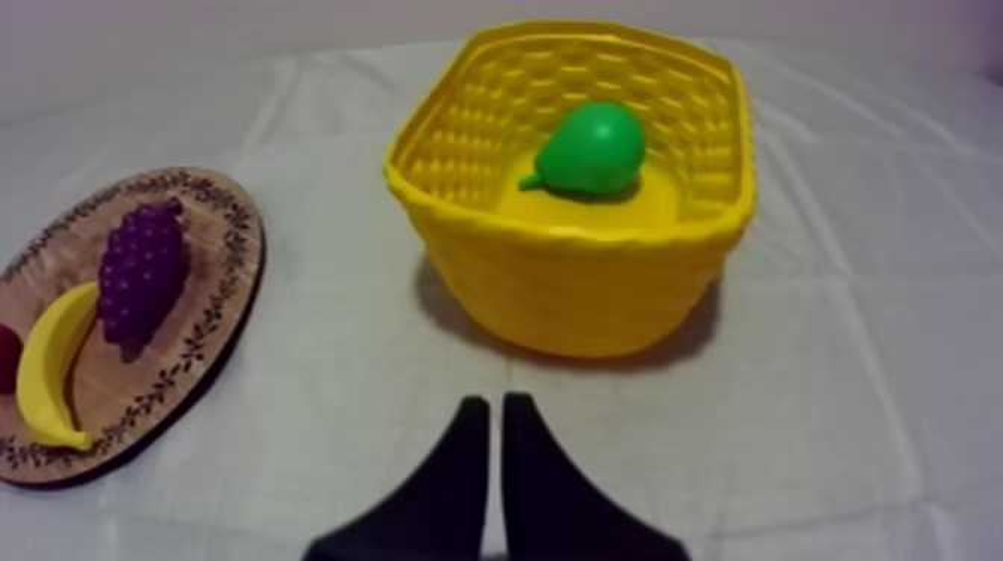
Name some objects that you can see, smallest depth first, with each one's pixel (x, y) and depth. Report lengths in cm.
yellow basket: [542, 272]; 24.9 cm
yellow toy banana: [48, 354]; 28.8 cm
brown wooden plate: [124, 406]; 29.0 cm
purple toy grapes: [144, 266]; 32.3 cm
green toy pear: [597, 149]; 37.3 cm

